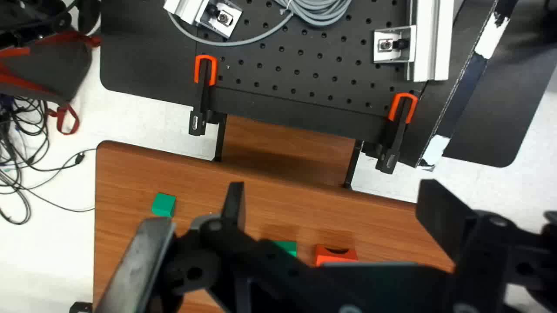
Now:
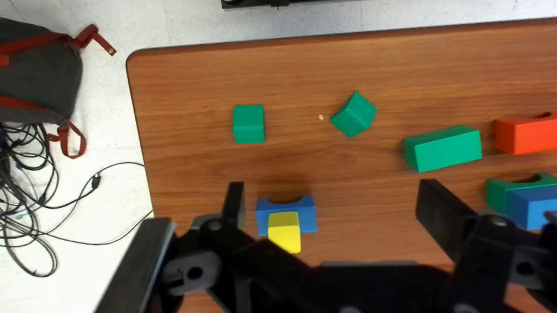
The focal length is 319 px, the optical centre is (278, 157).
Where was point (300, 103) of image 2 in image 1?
[199, 202]
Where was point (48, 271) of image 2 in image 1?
[20, 220]
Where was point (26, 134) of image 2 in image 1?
[30, 104]
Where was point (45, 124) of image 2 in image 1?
[48, 101]
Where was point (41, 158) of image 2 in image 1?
[38, 127]
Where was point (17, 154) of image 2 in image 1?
[18, 119]
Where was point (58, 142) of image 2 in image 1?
[55, 118]
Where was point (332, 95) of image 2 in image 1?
[219, 203]
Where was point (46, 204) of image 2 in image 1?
[32, 165]
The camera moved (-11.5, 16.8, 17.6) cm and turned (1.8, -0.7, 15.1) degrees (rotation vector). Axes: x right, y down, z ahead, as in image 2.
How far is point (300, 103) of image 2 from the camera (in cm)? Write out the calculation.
In image 1: (199, 202)
Lens distortion: small
With the camera's turn undone = (199, 202) rotated by (-1.8, 0.7, -15.1) degrees = (218, 231)
Disparity in y = 231 - 103 = 128 px
Pixels from centre = 231 - 157 = 74 px
Depth = (focal length * move down - pixels from centre * move ahead) / disparity = (319 * 16.8 - 74 * 17.6) / 128 = (5359.2 - 1302.4) / 128 = 4056.8 / 128 = 31.7 cm
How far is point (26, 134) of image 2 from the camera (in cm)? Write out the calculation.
In image 1: (30, 104)
Lens distortion: small
With the camera's turn undone = (30, 104) rotated by (-1.8, 0.7, -15.1) degrees = (33, 180)
Disparity in y = 180 - 134 = 46 px
Pixels from centre = 180 - 157 = 23 px
Depth = (focal length * move down - pixels from centre * move ahead) / disparity = (319 * 16.8 - 23 * 17.6) / 46 = (5359.2 - 404.8) / 46 = 4954.4 / 46 = 107.7 cm
